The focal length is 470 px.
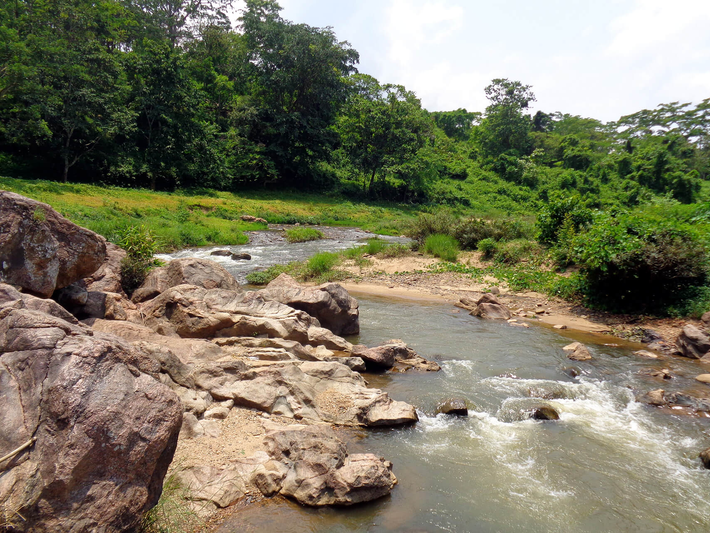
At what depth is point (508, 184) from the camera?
5937cm

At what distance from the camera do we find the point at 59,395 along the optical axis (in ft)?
11.5

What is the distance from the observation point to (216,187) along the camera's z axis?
138ft

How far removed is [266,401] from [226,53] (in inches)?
2069

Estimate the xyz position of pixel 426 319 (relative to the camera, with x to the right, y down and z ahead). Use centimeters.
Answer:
(208, 152, 1343)

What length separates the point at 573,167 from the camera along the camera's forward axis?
60.6 meters

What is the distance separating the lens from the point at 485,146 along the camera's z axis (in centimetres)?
6688

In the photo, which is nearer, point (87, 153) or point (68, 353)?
point (68, 353)

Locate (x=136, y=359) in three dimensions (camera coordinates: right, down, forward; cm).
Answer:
(-196, 83, 429)

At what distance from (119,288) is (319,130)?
40.1 m

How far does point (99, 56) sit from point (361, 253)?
26.1 metres

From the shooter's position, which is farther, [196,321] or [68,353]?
[196,321]

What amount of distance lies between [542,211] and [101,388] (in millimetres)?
19483

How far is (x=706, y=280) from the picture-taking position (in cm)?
1302

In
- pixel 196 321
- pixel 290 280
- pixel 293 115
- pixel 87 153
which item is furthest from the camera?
pixel 293 115

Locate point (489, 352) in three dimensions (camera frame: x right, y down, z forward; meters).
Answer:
(3.13, 2.00, 10.69)

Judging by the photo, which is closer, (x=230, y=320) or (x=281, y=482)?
(x=281, y=482)

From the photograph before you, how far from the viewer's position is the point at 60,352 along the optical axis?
372 centimetres

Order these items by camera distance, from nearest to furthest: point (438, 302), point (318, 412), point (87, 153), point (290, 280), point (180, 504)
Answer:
point (180, 504) → point (318, 412) → point (290, 280) → point (438, 302) → point (87, 153)

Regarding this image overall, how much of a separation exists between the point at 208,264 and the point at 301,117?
38.6m

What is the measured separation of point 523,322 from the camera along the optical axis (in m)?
13.5

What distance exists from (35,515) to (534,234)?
70.6 ft

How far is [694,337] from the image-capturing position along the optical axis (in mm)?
10714
